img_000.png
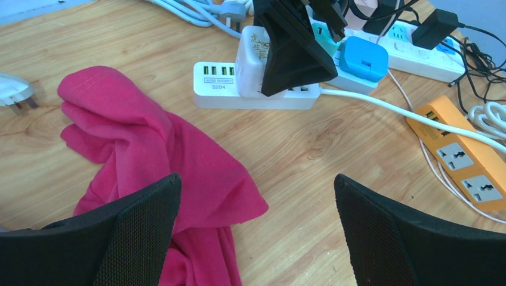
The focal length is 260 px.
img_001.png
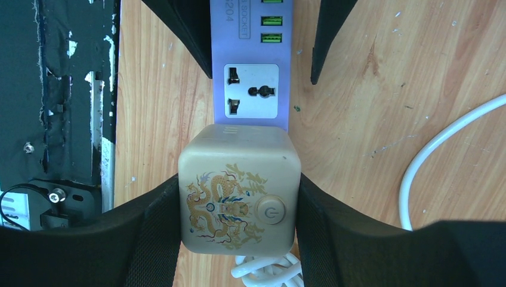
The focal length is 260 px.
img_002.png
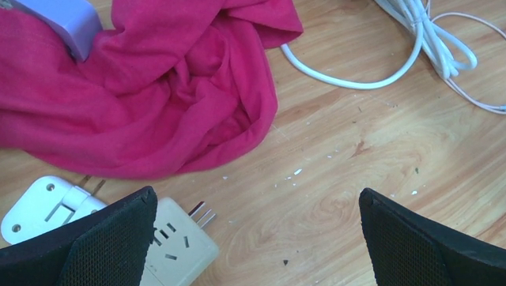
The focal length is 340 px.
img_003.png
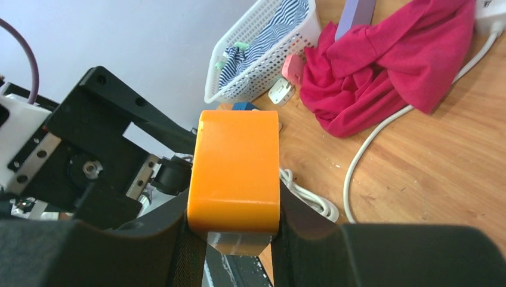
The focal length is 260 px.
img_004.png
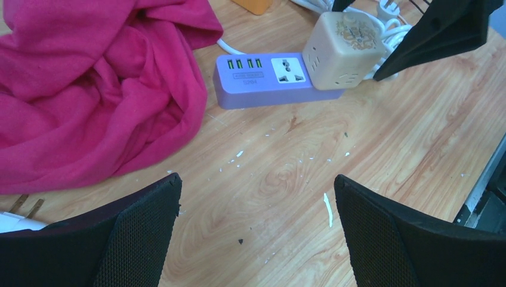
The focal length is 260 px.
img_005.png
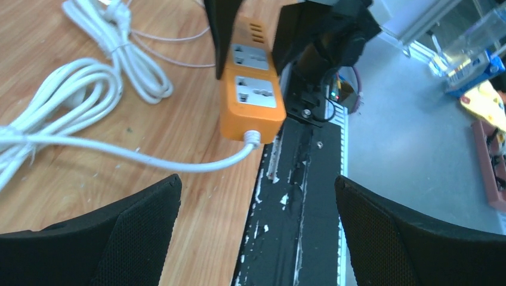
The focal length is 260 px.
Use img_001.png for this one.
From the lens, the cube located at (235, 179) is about 11.5cm away.
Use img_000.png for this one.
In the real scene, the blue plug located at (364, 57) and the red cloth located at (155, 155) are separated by 30.1cm, point to point.
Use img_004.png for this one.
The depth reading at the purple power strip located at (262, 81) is 27.0cm.
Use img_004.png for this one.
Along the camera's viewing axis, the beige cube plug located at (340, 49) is 23.2cm out.
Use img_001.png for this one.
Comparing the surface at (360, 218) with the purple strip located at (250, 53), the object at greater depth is the purple strip located at (250, 53).
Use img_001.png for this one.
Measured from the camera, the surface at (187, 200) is 11.9cm away.
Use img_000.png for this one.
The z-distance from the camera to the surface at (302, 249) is 28.5cm.
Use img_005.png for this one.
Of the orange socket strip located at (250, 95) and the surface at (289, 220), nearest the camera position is the orange socket strip located at (250, 95).
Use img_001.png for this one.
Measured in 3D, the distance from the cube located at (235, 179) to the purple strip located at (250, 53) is 8.0cm.
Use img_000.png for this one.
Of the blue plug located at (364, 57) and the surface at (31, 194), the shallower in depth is the surface at (31, 194).
